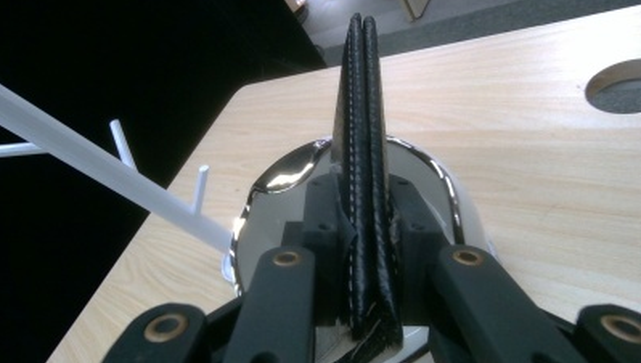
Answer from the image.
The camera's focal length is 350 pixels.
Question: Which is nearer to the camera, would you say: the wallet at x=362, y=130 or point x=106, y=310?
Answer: The wallet at x=362, y=130 is nearer.

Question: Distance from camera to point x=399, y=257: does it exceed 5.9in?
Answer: nope

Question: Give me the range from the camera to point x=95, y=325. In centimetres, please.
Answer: About 43.0cm.

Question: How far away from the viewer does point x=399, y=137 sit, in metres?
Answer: Somewhere near 0.322m.

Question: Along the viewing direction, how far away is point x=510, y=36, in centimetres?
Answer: Point x=510, y=36 sits about 31.5cm away.

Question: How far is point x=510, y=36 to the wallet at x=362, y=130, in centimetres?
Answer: Straight line: 29.0cm.

